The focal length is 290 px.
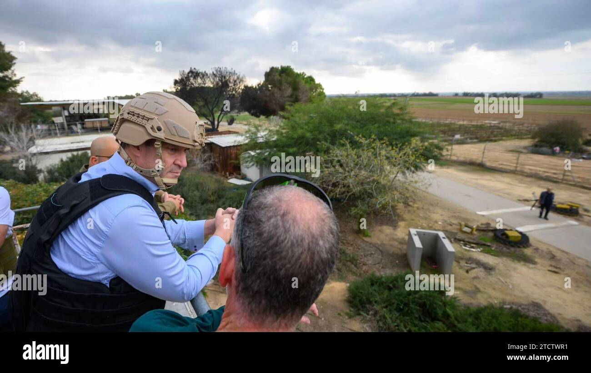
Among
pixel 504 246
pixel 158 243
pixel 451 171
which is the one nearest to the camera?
pixel 158 243

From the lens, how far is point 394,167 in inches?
480

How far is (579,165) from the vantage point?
90.4 feet

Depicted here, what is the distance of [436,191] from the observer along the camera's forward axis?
18.5 meters

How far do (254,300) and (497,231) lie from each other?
14263 millimetres

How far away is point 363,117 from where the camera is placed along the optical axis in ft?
48.2

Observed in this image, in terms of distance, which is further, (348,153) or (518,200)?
(518,200)

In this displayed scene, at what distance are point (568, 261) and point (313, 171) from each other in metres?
9.98

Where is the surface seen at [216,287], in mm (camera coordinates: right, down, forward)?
(-2076, 2653, 7539)

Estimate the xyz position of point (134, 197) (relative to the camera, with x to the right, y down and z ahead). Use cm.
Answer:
(-76, 5, 135)

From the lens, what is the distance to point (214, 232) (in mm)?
1855

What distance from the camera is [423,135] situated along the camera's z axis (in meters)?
14.8

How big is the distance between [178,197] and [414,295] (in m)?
6.50

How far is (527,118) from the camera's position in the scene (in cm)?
5181

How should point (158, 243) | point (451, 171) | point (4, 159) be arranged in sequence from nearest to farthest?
point (158, 243)
point (4, 159)
point (451, 171)

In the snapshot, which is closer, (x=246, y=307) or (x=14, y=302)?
(x=246, y=307)

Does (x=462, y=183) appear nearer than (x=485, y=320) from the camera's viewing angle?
No

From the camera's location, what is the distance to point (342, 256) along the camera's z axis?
402 inches

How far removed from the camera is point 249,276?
100 cm

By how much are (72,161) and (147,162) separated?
50.4 feet

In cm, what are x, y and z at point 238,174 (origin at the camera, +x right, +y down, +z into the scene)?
(-411, -85, 2073)

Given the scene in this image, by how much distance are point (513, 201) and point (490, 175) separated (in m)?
7.37

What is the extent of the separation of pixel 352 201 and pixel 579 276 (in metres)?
8.51
